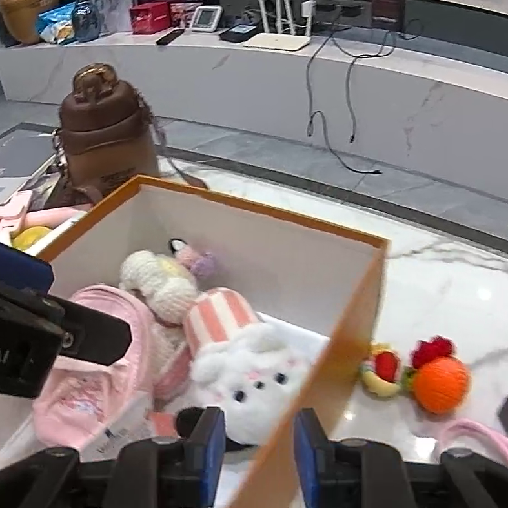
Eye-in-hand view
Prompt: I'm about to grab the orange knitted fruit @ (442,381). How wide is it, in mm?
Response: ~42 mm

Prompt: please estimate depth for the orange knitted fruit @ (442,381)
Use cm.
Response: ~32.1 cm

